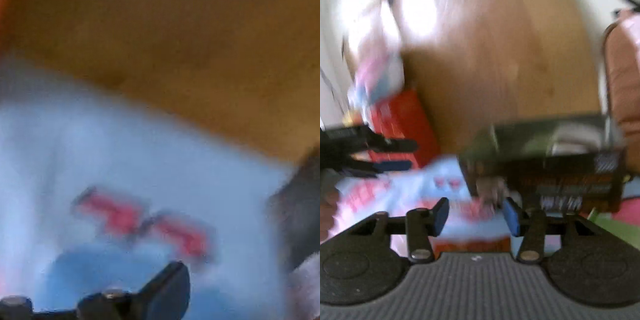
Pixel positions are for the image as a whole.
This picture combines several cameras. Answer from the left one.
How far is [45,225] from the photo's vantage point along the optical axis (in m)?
0.21

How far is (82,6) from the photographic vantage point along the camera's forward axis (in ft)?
1.00

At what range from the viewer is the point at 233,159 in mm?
326

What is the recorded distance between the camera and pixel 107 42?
32.0 cm

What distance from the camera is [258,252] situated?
0.868 ft

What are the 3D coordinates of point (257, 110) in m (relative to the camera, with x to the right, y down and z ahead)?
(0.077, -0.039, 0.355)

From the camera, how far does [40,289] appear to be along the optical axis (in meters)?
0.19

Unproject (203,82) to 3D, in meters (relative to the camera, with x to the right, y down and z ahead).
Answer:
(0.032, -0.058, 0.339)

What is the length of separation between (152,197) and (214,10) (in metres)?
0.14

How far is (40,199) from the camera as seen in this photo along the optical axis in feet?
0.73

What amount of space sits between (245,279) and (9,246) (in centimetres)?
12.8

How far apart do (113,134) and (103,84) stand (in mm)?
55

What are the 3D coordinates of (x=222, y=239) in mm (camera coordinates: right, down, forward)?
(36, 46, 260)

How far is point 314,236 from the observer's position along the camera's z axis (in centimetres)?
24.9

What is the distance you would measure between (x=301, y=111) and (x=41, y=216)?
0.786 ft

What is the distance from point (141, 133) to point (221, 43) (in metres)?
0.09

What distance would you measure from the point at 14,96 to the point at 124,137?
74mm

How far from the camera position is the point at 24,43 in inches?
12.10
